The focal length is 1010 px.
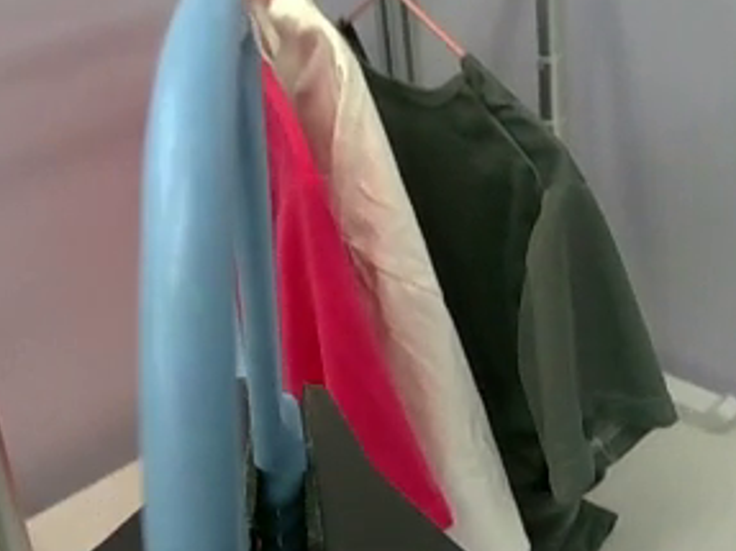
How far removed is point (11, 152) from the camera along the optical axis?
2.644 feet

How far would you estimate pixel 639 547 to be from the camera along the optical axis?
2.538ft

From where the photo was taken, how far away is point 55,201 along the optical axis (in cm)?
84.3

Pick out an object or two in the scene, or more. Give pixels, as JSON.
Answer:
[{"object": "hanger", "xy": [193, 421]}]

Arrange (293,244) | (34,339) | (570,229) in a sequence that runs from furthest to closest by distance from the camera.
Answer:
(34,339)
(570,229)
(293,244)

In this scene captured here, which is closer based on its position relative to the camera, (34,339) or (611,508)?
(611,508)

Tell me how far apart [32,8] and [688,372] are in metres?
0.65

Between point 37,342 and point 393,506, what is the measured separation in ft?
2.73

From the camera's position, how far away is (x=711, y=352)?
89.6cm

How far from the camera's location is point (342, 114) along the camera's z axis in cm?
51.3

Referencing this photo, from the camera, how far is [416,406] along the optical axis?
55.1 cm

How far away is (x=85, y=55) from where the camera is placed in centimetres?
82.3

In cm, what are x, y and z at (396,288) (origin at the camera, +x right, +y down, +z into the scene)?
(1.4, 0.7, 53.3)

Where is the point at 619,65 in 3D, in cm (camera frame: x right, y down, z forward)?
(20.6, -17.3, 84.4)

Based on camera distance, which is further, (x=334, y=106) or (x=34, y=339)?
(x=34, y=339)

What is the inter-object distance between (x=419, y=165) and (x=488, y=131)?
8.3 centimetres

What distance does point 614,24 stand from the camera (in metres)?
0.83

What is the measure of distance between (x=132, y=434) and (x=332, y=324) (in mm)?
539
